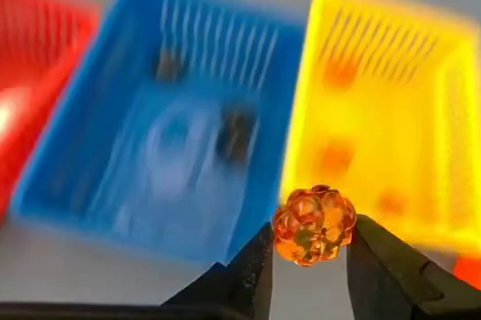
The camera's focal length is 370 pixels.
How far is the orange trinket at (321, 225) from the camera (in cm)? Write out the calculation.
Actual size ≈ 2.2 cm
Opposite edges: (273, 225), (354, 225)
Apparent size = 354 - 273 = 81 px
Distance from the camera = focal length × actual size / apparent size = 370 × 2.2 / 81 = 10.0 cm
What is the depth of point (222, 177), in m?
0.233
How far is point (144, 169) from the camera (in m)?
0.226
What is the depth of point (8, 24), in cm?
22.0
